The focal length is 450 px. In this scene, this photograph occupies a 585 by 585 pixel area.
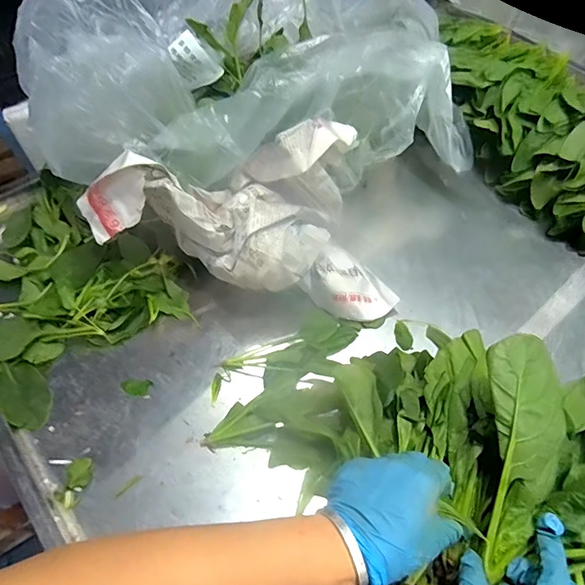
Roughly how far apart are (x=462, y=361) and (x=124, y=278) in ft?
1.315

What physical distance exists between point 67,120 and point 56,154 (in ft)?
0.165

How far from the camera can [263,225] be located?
0.489 metres

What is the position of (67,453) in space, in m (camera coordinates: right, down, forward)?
(-0.235, 0.169, 0.470)

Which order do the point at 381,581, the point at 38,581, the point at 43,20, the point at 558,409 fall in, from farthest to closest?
the point at 43,20, the point at 558,409, the point at 381,581, the point at 38,581

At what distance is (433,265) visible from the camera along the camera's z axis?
61.4 centimetres

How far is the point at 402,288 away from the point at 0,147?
1976mm

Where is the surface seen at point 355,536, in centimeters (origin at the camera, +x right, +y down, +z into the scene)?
(4.3, 16.6, 29.3)

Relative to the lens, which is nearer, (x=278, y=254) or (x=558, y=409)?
(x=558, y=409)

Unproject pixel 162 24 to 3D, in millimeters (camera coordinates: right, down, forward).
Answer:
(-172, -358, 626)

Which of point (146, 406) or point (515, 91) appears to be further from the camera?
point (515, 91)

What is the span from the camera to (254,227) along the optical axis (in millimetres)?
484

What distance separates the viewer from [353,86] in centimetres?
55.6

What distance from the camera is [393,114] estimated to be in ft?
1.995

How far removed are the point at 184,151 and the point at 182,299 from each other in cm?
17.7

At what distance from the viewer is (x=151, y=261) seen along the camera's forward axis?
22.05 inches

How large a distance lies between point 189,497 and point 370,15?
0.730 meters

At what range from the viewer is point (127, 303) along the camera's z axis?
0.554 meters

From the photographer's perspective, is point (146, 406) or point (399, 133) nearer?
point (146, 406)

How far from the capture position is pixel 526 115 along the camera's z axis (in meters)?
0.627

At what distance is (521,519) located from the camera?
0.326m

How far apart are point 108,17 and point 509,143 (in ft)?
1.844

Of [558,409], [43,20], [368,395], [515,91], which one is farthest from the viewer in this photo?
[515,91]
